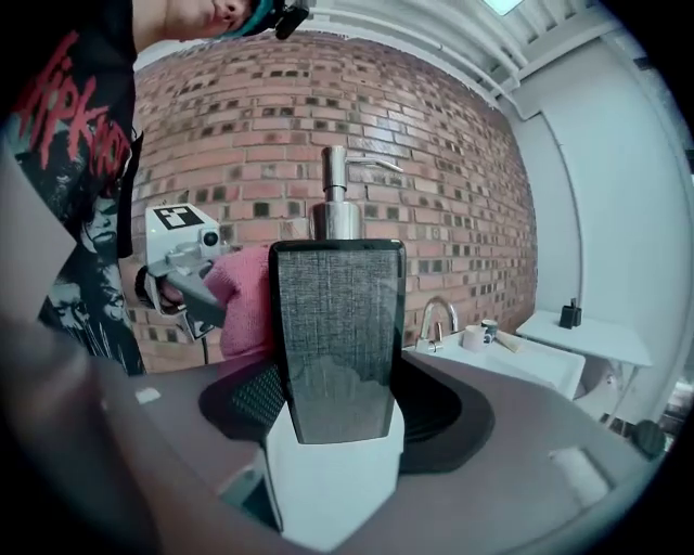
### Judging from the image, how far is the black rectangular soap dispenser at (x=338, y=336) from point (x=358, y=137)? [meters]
0.629 m

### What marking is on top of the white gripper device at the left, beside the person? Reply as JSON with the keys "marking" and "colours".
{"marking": "square fiducial-style tag", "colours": ["black", "white"]}

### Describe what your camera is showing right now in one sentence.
A dark pump dispenser with a metal top stands right in front of the camera, with a person holding a white gripper device and a pink cloth at the left, and a brick wall, a sink and a white table behind.

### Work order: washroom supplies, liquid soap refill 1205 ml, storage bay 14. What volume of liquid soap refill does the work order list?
1205 ml

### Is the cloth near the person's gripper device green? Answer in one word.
No

